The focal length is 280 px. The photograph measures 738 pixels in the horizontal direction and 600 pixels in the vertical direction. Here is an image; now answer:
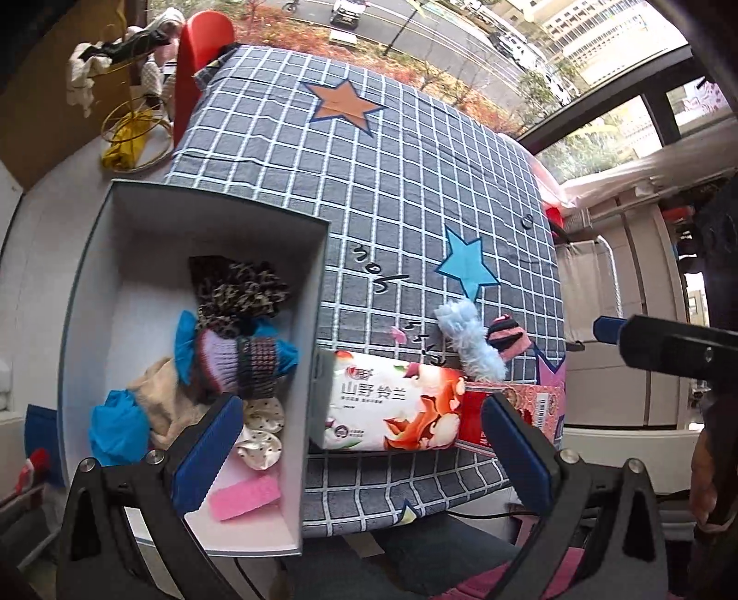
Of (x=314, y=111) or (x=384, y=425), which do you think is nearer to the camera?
(x=384, y=425)

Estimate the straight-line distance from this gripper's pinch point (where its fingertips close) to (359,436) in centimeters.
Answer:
11.5

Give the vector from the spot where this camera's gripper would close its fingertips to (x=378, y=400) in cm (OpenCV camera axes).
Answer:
(1.5, 3.8, 10.1)

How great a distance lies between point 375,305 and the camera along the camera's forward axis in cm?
31.3

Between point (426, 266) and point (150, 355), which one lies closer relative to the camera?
point (150, 355)

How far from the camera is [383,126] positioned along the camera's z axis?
1.159 feet

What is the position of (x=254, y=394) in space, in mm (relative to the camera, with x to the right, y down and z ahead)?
(-81, 61, 199)

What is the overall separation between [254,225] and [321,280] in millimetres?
86

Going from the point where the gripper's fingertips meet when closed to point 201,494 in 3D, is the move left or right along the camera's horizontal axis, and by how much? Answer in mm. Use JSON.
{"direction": "left", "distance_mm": 49}

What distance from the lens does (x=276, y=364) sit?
20.2cm

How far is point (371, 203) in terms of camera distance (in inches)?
12.89

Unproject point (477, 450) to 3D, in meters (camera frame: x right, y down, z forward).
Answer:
(0.116, 0.137, 0.244)

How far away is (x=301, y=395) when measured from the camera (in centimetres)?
18.7

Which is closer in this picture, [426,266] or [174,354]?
[174,354]

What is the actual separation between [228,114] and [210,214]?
0.186m

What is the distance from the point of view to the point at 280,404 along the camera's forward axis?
0.776ft

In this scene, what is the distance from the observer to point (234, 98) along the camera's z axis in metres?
0.267

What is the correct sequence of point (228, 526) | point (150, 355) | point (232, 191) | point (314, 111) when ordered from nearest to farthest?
1. point (228, 526)
2. point (150, 355)
3. point (232, 191)
4. point (314, 111)

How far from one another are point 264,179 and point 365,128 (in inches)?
6.73

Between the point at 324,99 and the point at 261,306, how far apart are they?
325 mm

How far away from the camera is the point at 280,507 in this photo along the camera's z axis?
218 mm

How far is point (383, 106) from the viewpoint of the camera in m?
0.359

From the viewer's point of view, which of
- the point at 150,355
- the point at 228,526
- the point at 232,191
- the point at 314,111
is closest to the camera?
the point at 228,526

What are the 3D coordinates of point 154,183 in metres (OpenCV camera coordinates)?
(-0.155, -0.097, 0.152)

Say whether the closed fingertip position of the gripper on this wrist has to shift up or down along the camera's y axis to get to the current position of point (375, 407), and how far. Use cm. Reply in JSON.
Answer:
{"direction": "down", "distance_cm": 4.4}

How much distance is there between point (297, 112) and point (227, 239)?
21.4 cm

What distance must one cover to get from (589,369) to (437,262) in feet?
4.293
